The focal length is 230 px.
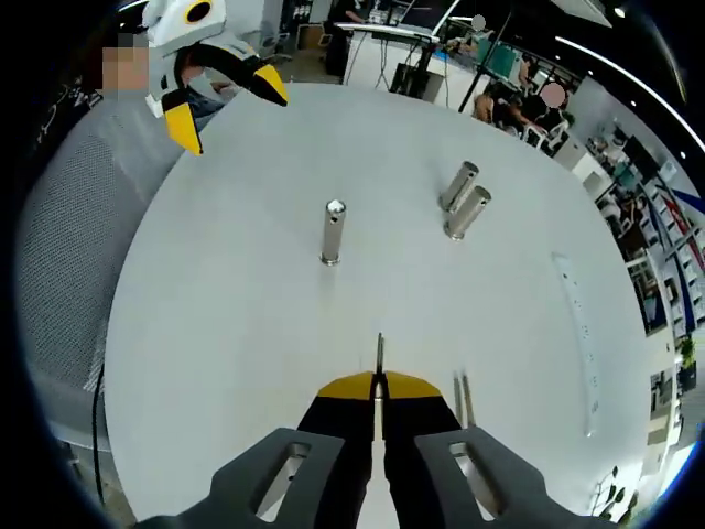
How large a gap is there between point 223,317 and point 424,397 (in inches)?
6.21

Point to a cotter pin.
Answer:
(380, 351)

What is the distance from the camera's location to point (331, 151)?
0.910 feet

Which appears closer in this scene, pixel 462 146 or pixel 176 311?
pixel 176 311

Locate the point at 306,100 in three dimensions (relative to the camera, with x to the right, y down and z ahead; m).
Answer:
(-0.115, -0.321, 0.351)

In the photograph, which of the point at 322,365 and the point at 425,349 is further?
the point at 425,349

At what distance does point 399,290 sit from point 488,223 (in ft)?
0.564

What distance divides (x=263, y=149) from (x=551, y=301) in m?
0.434

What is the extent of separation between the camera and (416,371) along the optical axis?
17.1 centimetres

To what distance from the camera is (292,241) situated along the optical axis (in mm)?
202

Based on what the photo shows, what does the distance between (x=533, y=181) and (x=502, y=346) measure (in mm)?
419

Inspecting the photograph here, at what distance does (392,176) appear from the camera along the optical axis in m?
0.275

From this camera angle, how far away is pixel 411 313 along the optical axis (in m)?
0.194

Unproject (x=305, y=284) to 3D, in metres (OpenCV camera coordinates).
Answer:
(-0.050, 0.013, 0.187)

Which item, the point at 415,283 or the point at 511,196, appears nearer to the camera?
the point at 415,283

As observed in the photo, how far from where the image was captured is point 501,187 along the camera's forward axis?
0.334 m

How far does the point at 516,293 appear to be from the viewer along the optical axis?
0.232m

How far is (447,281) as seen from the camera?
0.715 ft
